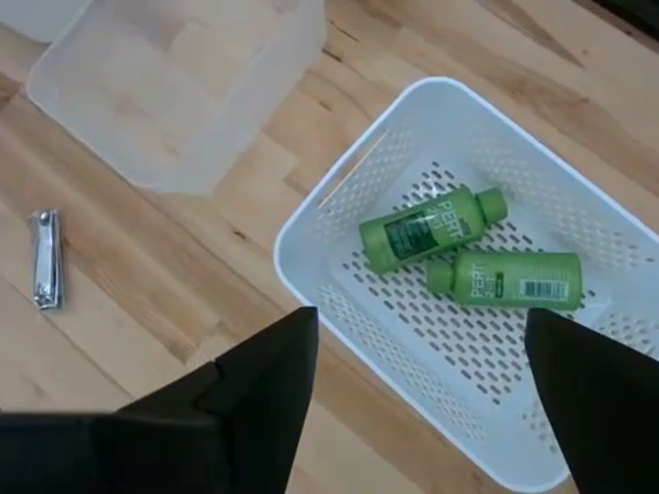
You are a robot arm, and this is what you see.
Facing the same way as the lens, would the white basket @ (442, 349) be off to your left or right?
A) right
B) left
A
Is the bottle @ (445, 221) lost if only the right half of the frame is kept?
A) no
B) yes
A
